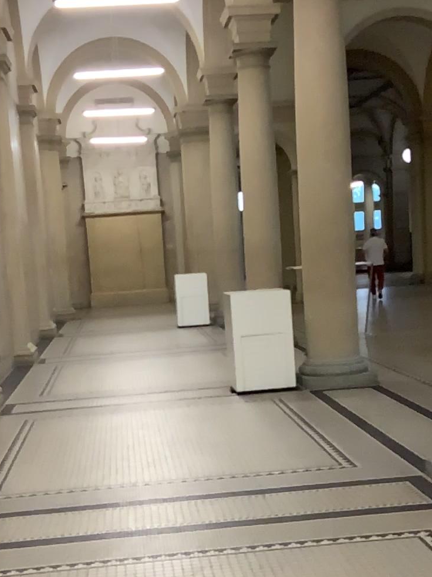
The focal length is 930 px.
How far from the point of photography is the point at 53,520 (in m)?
4.79

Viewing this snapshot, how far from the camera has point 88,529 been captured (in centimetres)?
470

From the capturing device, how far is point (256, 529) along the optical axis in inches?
183

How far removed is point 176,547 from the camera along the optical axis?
177 inches

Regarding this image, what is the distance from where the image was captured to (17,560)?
14.5 ft
